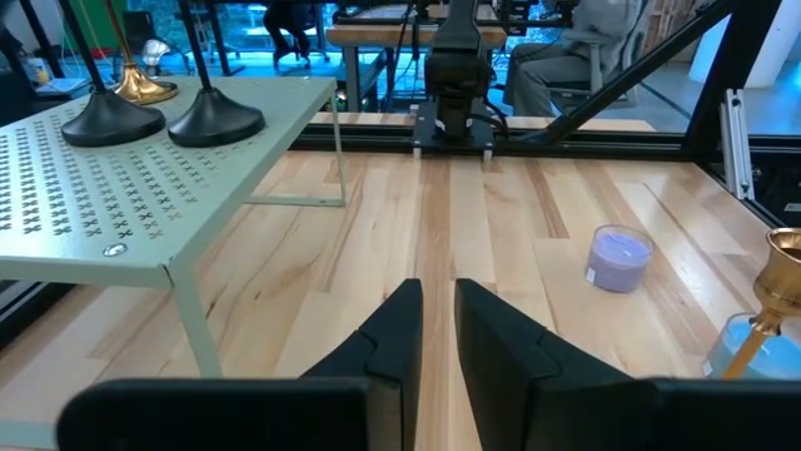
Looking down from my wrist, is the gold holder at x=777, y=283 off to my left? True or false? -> false
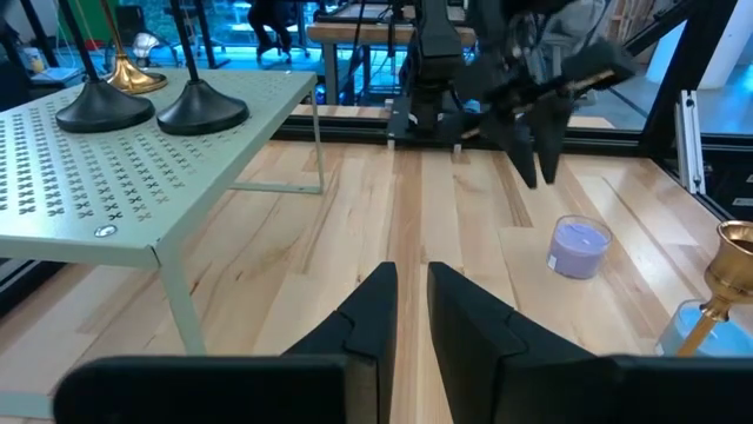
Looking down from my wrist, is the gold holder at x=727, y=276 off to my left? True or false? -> false
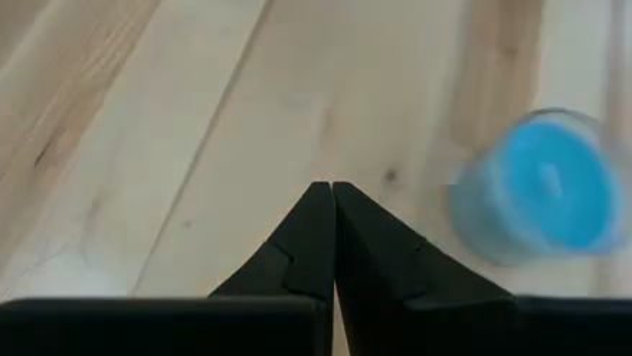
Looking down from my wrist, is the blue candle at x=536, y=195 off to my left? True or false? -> false
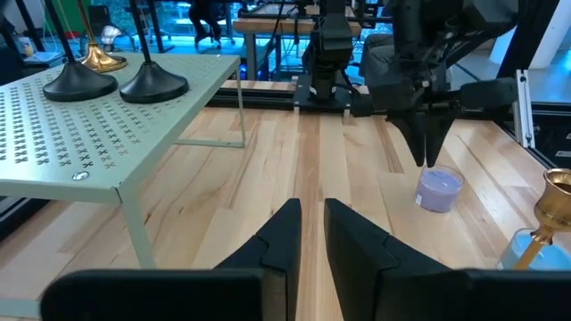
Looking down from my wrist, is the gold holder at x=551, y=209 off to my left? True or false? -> false
